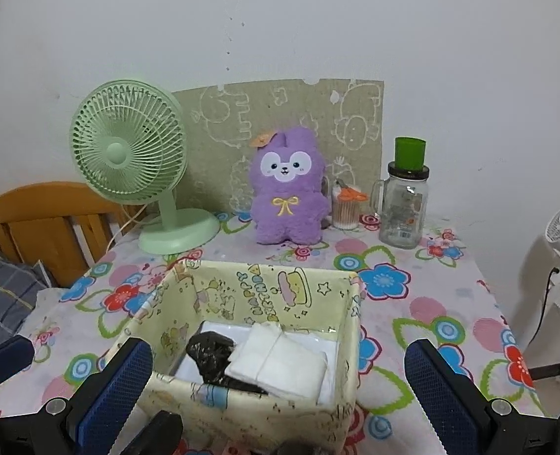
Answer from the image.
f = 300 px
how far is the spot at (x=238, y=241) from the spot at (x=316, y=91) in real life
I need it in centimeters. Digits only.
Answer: 32
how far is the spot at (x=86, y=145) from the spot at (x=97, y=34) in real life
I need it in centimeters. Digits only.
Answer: 37
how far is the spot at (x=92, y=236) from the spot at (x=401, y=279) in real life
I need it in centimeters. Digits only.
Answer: 79
